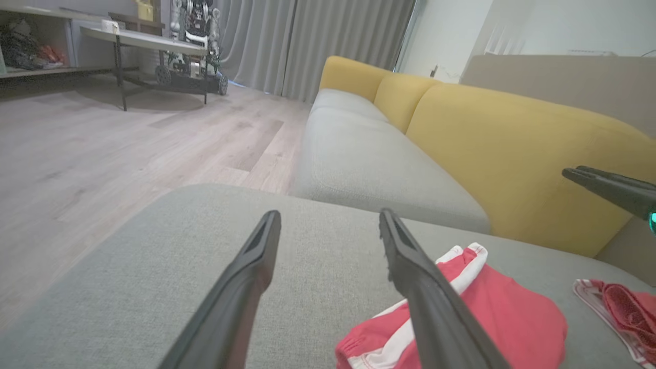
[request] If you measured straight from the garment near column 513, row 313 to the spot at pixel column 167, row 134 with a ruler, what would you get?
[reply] 1.75m.
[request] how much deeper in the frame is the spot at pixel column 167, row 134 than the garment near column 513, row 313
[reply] 1.19m.
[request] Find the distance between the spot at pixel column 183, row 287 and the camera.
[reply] 0.25m.
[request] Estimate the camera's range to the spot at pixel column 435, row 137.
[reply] 1.24m.
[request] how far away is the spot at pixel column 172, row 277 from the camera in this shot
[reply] 0.26m.
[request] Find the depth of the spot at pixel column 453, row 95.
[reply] 1.20m.
